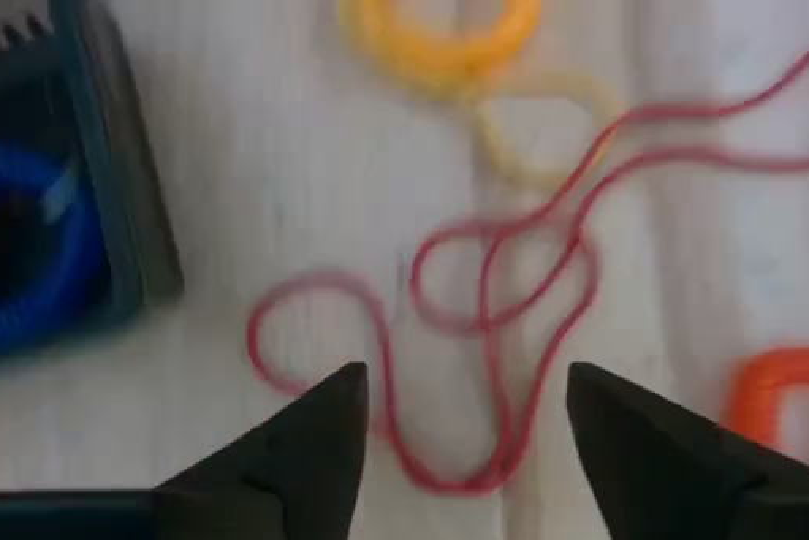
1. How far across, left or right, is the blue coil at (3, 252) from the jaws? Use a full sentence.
With respect to the gripper tips, the lateral displacement of the blue coil at (3, 252) is 4.8 inches to the left.
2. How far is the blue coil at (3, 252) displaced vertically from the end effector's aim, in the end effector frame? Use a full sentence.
In the tool frame, the blue coil at (3, 252)'s up/down displacement from the approach line is 0.7 inches up.
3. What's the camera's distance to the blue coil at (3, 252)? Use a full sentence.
As far as I can tell, the blue coil at (3, 252) is 5.4 inches from the camera.
